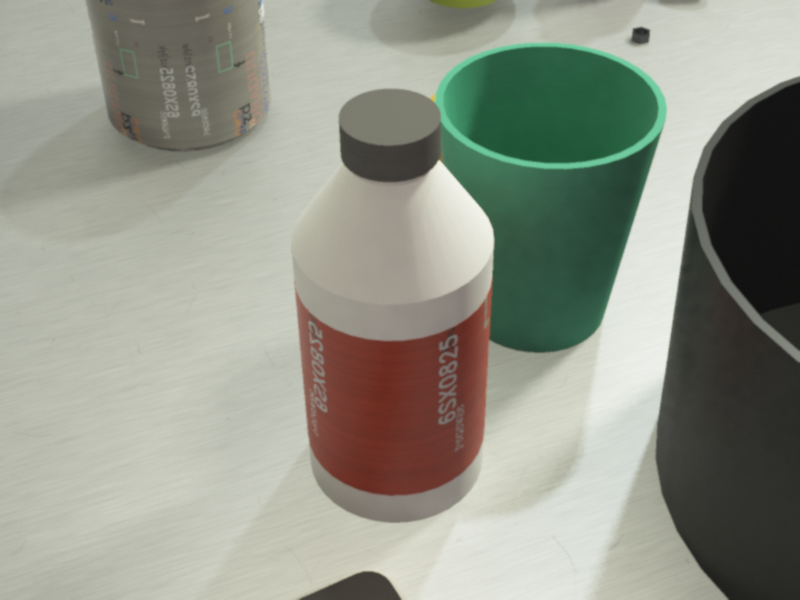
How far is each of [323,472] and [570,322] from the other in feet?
0.390

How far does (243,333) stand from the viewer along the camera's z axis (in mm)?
512

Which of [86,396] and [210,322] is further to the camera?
[210,322]

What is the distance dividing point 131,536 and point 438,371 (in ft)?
0.424

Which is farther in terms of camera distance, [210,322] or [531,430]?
[210,322]

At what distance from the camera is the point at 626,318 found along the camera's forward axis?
20.31 inches

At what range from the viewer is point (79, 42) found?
68.9cm

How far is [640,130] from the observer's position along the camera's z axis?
0.474m

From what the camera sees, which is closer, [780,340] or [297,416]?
[780,340]

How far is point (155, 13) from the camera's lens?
1.814 feet

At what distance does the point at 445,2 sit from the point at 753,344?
15.51 inches

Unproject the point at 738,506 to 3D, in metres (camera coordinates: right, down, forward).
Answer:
(0.105, 0.064, 0.386)

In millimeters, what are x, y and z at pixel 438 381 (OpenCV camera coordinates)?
(12, 26, 395)

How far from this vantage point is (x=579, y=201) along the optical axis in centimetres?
43.8

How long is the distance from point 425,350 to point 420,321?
0.042ft

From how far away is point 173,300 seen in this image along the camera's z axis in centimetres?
52.7

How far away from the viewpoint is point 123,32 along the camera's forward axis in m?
0.564

